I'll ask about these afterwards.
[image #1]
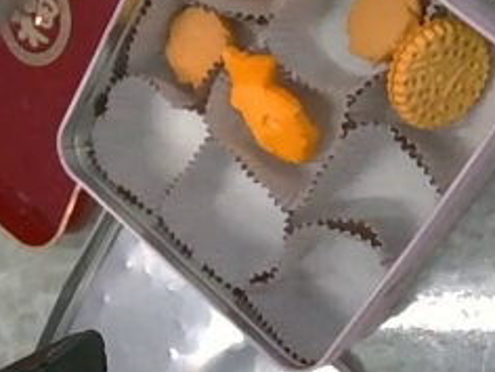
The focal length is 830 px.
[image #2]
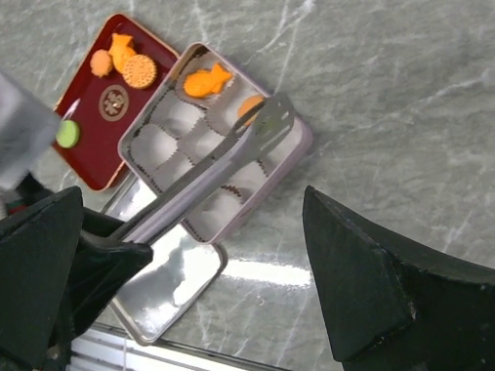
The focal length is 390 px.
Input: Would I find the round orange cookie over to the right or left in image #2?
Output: left
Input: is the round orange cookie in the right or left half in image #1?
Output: right
